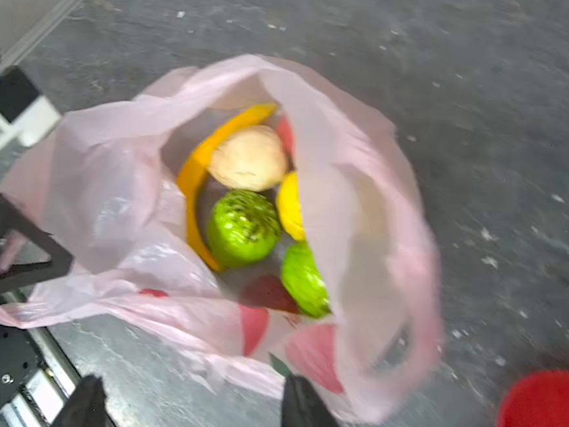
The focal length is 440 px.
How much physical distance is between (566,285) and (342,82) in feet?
0.908

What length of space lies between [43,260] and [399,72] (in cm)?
42.5

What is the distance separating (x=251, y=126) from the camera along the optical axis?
1.508 ft

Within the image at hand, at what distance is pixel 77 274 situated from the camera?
335mm

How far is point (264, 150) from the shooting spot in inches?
17.54

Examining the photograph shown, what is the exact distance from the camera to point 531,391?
1.315ft

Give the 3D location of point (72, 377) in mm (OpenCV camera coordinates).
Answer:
(-222, 158, 445)

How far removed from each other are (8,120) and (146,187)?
0.461 ft

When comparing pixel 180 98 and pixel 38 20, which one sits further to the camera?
pixel 38 20

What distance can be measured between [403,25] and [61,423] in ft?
1.840

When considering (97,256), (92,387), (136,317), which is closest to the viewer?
(92,387)

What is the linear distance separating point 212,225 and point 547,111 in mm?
368

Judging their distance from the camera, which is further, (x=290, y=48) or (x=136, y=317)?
(x=290, y=48)

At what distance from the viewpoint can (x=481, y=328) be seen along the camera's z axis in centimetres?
45.8

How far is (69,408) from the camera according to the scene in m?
0.081

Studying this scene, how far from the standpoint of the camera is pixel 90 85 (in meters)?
0.539

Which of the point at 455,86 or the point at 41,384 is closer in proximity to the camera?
the point at 41,384

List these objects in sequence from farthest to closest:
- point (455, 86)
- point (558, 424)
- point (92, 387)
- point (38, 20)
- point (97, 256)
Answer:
point (38, 20) > point (455, 86) > point (558, 424) > point (97, 256) > point (92, 387)

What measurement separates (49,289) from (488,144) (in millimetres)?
447

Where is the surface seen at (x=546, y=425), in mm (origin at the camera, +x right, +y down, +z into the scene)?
(195, 149, 418)

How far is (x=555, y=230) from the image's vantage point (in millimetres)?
480

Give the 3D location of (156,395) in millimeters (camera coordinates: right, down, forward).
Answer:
(-129, 165, 442)

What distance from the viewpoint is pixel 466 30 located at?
540mm
